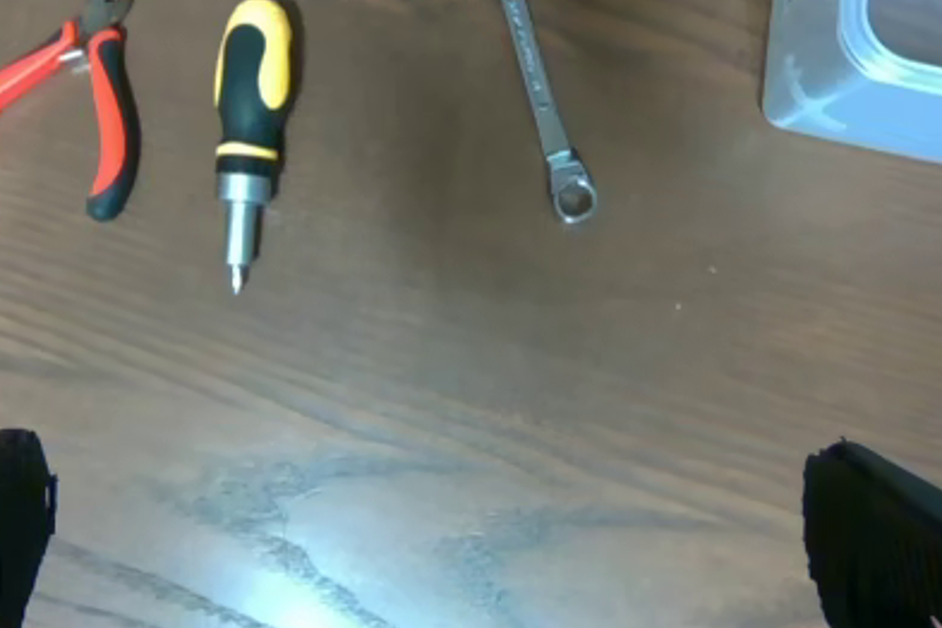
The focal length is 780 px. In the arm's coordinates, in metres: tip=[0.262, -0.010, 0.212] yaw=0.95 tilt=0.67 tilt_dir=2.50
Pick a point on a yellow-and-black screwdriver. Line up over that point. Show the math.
Yellow-and-black screwdriver: pixel (250, 97)
Where the gripper would land: (418, 406)
Offset right in the picture: about -0.069 m
Offset up in the picture: about 0.120 m
Picture right, in the arm's axes = (cos(yaw), sin(yaw)) = (cos(0.95), sin(0.95)) = (0.582, 0.813)
Picture up, in the arm's axes = (-sin(yaw), cos(yaw)) = (-0.813, 0.582)
Move = offset right * picture right + offset up * picture up = -0.069 * (0.582, 0.813) + 0.120 * (-0.813, 0.582) = (-0.138, 0.014) m
Goal = tip + move = (0.262, -0.010) + (-0.138, 0.014) = (0.124, 0.004) m
Length of the move = sqrt((-0.138)^2 + 0.014^2) = 0.139 m
Lined up to begin with (within 0.02 m)? 0.139 >= 0.02, so no
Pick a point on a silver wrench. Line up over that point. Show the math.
Silver wrench: pixel (526, 41)
Where the gripper would land: (418, 406)
Offset right in the picture: about 0.044 m
Offset up in the picture: about 0.153 m
Picture right, in the arm's axes = (cos(yaw), sin(yaw)) = (cos(0.95), sin(0.95)) = (0.582, 0.813)
Picture up, in the arm's axes = (-sin(yaw), cos(yaw)) = (-0.813, 0.582)
Move = offset right * picture right + offset up * picture up = 0.044 * (0.582, 0.813) + 0.153 * (-0.813, 0.582) = (-0.099, 0.125) m
Goal = tip + move = (0.262, -0.010) + (-0.099, 0.125) = (0.163, 0.115) m
Length of the move = sqrt((-0.099)^2 + 0.125^2) = 0.159 m
Lined up to begin with (within 0.02 m)? 0.159 >= 0.02, so no
